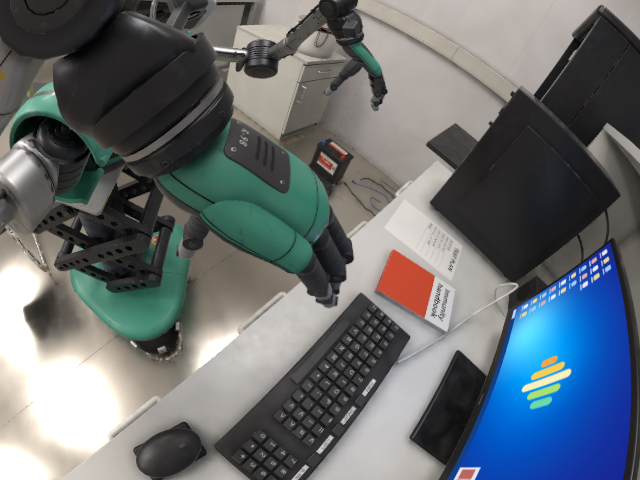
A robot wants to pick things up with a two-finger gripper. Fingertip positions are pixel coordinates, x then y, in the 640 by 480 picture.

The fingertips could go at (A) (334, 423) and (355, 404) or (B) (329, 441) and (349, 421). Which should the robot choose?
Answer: B

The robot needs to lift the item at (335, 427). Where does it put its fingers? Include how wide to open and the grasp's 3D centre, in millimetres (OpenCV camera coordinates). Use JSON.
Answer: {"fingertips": [[333, 442], [341, 417]], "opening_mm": 42, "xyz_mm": [26, 285, 378]}

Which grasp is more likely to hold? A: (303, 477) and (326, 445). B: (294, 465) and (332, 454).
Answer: A

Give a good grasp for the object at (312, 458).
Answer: [[303, 467], [322, 451]]

